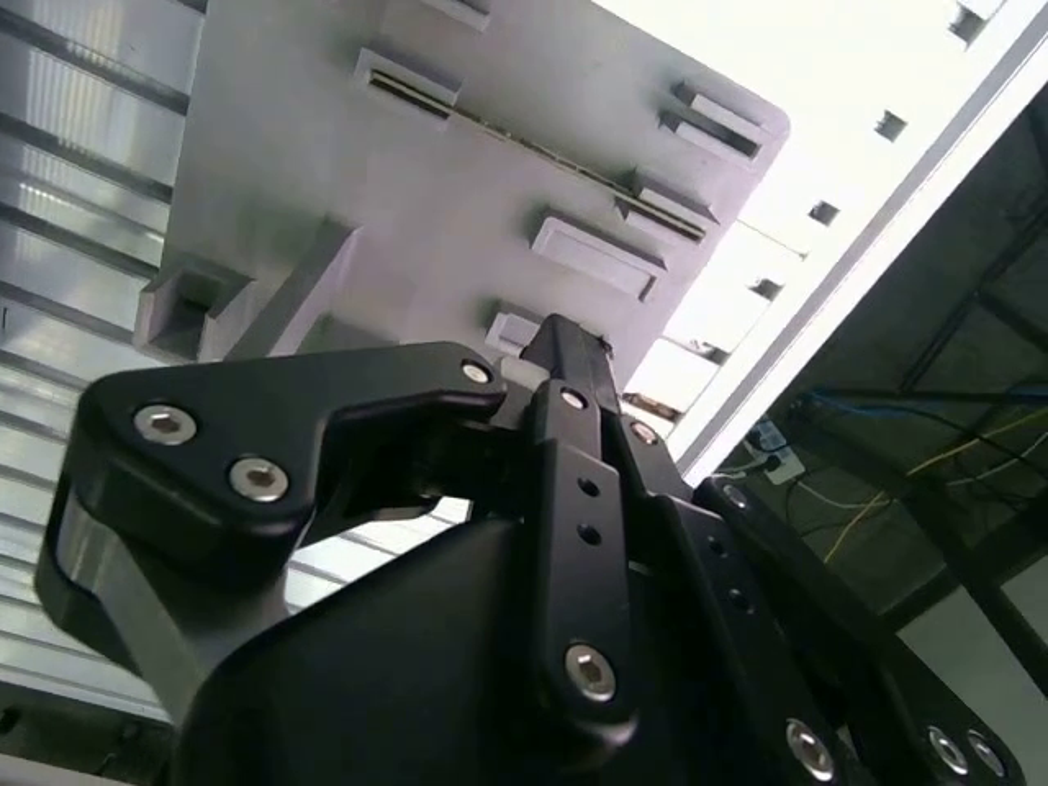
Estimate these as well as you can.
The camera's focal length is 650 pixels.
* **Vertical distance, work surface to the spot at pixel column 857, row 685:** 218 mm
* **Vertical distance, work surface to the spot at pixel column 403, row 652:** 229 mm
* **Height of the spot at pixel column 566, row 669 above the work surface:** 232 mm
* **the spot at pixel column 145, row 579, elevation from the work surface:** 223 mm
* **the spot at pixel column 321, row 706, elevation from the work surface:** 237 mm
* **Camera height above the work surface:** 270 mm
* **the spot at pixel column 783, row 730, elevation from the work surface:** 235 mm
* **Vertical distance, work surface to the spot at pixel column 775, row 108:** 0 mm
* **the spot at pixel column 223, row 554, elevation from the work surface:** 222 mm
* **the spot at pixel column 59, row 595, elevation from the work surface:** 215 mm
